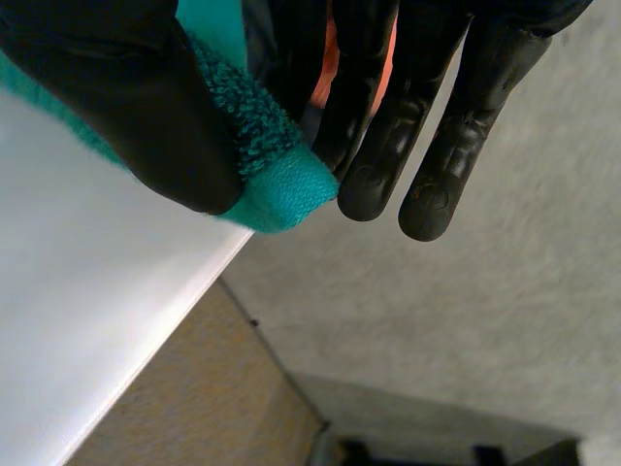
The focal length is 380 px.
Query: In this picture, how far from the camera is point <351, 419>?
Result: 130.2 cm
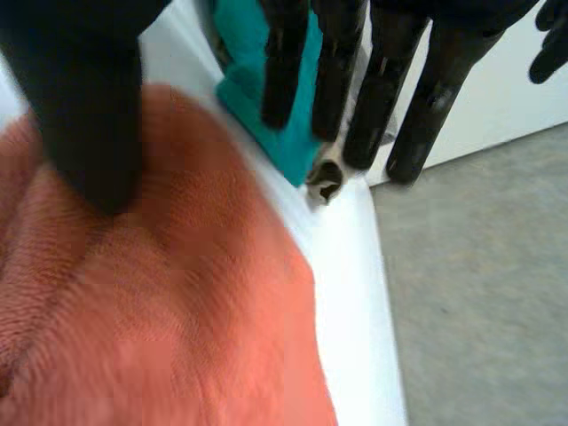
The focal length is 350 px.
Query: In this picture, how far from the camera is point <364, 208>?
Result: 75.6 cm
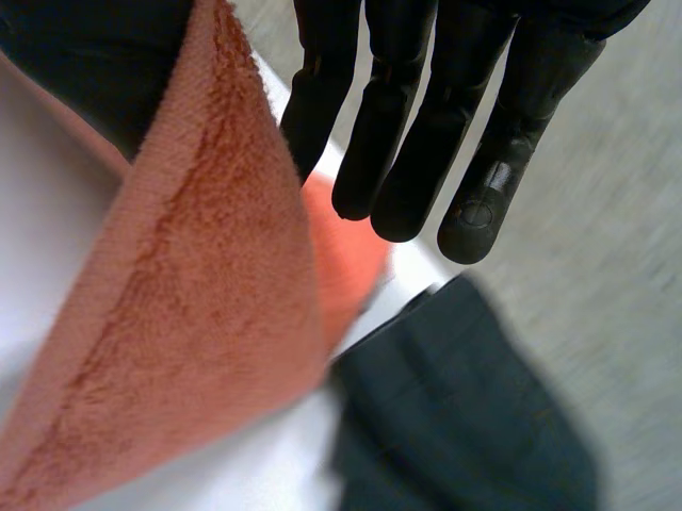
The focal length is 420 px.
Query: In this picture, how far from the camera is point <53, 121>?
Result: 23.8 cm
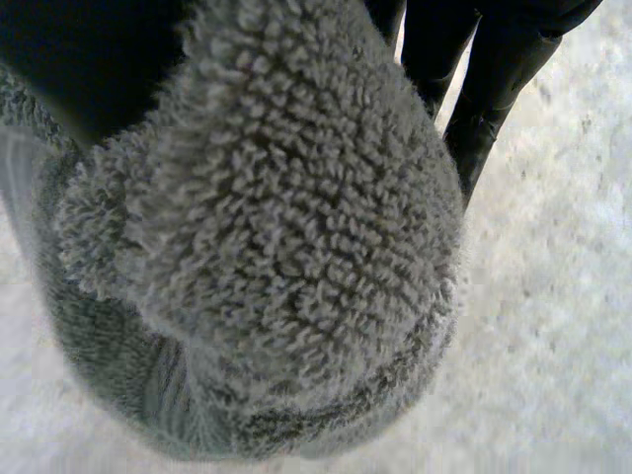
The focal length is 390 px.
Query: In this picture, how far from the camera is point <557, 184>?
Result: 52.2 cm
